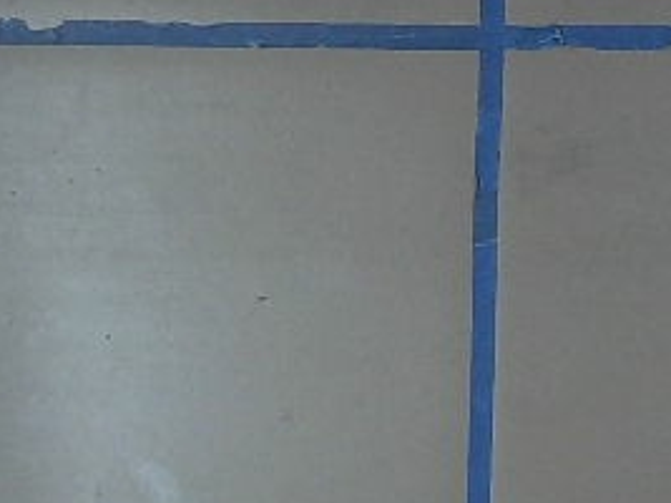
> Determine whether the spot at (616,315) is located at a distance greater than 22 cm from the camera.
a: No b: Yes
b
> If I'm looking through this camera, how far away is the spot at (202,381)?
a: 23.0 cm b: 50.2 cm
b
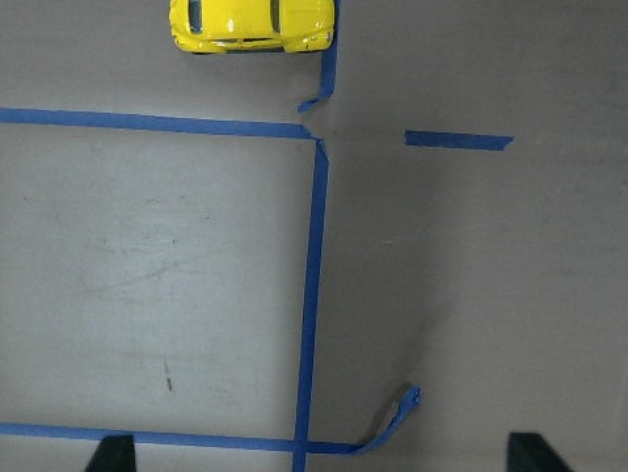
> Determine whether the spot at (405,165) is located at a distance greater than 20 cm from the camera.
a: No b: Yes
b
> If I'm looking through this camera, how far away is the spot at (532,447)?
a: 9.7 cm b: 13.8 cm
b
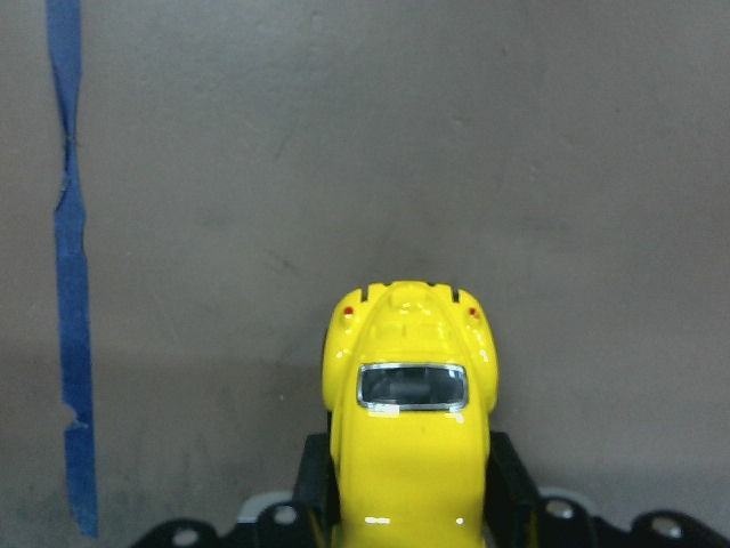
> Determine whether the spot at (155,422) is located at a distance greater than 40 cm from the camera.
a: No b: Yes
a
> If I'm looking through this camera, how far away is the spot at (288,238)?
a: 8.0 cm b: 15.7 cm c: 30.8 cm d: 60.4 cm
b
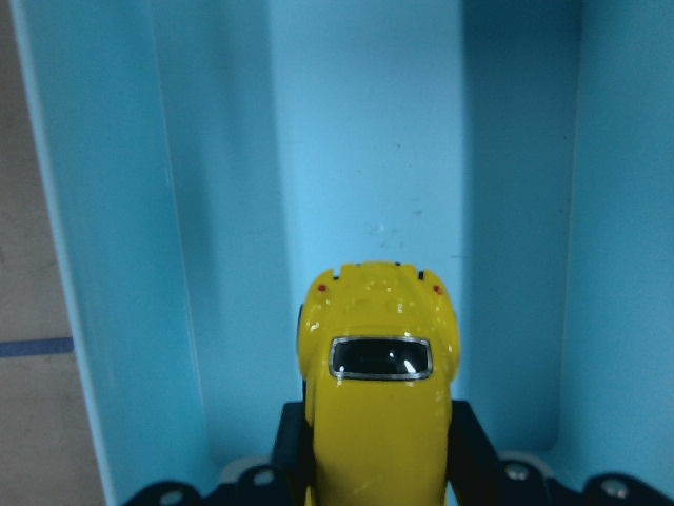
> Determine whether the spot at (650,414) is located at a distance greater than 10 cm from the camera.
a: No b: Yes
b
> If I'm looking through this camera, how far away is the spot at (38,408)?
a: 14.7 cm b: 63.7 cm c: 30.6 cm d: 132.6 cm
c
